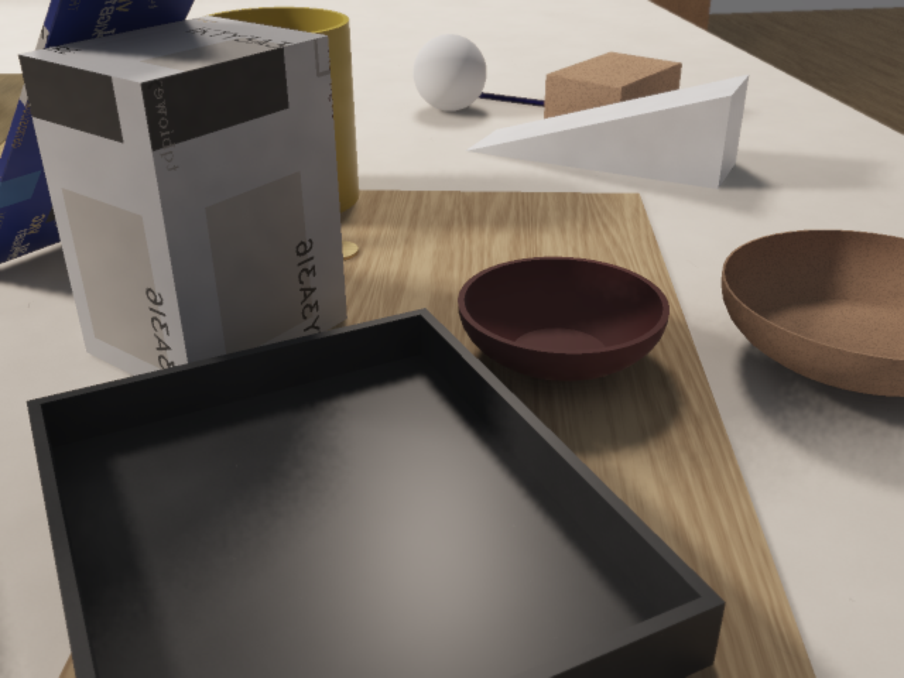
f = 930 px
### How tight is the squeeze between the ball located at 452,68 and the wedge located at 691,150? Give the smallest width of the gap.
~41 mm.

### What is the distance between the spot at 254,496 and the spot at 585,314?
~174 mm.

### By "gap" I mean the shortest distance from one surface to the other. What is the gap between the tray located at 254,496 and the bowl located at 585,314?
~7 mm.

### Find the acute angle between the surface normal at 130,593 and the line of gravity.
~0 deg.

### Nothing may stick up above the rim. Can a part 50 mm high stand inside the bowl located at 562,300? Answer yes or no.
No.

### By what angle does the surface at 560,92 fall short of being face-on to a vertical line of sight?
~90 deg.

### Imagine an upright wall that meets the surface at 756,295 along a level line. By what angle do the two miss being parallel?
~52 deg.

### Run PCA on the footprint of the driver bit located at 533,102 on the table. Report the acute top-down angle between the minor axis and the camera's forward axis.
~28 deg.

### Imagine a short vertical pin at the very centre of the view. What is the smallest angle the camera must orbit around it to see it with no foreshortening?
~30 deg.

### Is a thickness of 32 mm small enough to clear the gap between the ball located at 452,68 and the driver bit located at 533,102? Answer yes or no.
No.

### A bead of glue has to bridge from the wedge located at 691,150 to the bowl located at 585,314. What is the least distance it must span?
~192 mm.

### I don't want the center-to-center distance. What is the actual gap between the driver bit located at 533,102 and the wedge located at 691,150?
~68 mm.

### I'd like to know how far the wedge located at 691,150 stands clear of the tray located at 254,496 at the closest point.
~259 mm.

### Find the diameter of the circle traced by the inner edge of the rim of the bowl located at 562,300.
~81 mm.

